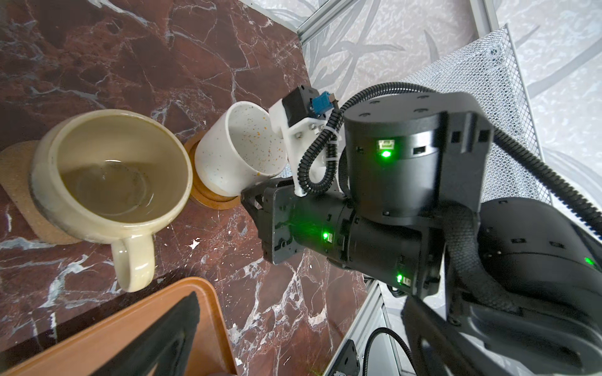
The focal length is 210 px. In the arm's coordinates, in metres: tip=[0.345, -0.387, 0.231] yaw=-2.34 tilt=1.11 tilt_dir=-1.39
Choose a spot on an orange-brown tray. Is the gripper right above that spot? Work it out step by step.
Orange-brown tray: at (84, 351)
Spot straight below the gripper: (143, 288)
Error right in the image ≈ -0.034 m
Error up in the image ≈ -0.045 m
Image right, in the arm's axes = (cos(yaw), sin(yaw)) = (cos(-2.34), sin(-2.34)) = (-0.696, -0.718)
Image up, in the arm's axes = (-sin(yaw), cos(yaw)) = (0.718, -0.696)
Move = error right × image right + error up × image up = -0.034 × (-0.696, -0.718) + (-0.045) × (0.718, -0.696) = (-0.009, 0.056) m
Target = tip + move = (0.345, -0.387) + (-0.009, 0.056) = (0.336, -0.331) m
Distance to move = √((-0.009)² + 0.056²) = 0.057 m
Lined up (within 0.02 m)? 0.057 ≥ 0.02, so no
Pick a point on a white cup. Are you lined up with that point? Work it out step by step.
White cup: at (226, 150)
Spot straight below the gripper: (143, 288)
Error right in the image ≈ 0.018 m
Error up in the image ≈ 0.125 m
Image right, in the arm's axes = (cos(yaw), sin(yaw)) = (cos(-2.34), sin(-2.34)) = (-0.696, -0.718)
Image up, in the arm's axes = (-sin(yaw), cos(yaw)) = (0.718, -0.696)
Move = error right × image right + error up × image up = 0.018 × (-0.696, -0.718) + 0.125 × (0.718, -0.696) = (0.077, -0.100) m
Target = tip + move = (0.345, -0.387) + (0.077, -0.100) = (0.422, -0.487) m
Distance to move = √(0.077² + (-0.100)²) = 0.126 m
Lined up (within 0.02 m)? 0.126 ≥ 0.02, so no
